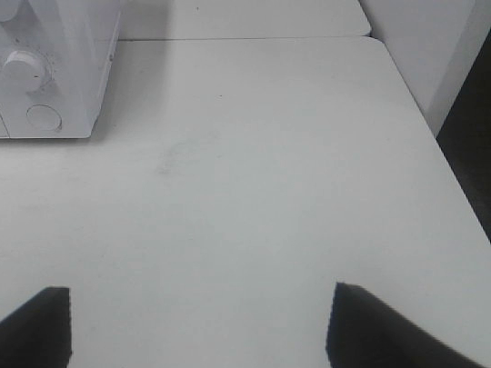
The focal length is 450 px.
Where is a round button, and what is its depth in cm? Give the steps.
Location: (43, 117)
Edges: (27, 118), (60, 118)
Size in pixels = 60 - 27 = 33 px
True size ~ 3.6 cm
Depth = focal length * true size / size in pixels = 450 * 3.6 / 33 = 49.1 cm
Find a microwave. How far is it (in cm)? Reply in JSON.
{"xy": [3, 68], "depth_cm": 43.8}
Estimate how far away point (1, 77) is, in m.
0.463
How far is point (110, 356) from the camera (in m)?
0.368
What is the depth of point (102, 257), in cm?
43.0
